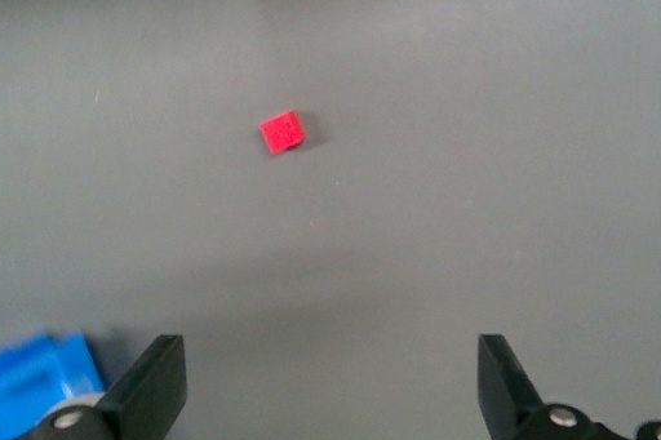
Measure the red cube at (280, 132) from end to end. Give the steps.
Actual size ≈ 4.3 cm
Opposite edges: (265, 140), (300, 124)
Apparent size = √((300 − 265)² + (140 − 124)²) = 38 px
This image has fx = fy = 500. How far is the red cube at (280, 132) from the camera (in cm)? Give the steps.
Distance from the camera = focal length × actual size ÷ apparent size = 500 × 4.3 ÷ 38 = 56.6 cm
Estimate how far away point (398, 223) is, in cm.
60.0
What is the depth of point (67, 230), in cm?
61.5
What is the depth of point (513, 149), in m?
0.580
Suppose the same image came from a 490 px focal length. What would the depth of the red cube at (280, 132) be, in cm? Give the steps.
Distance from the camera = focal length × actual size ÷ apparent size = 490 × 4.3 ÷ 38 = 55.4 cm
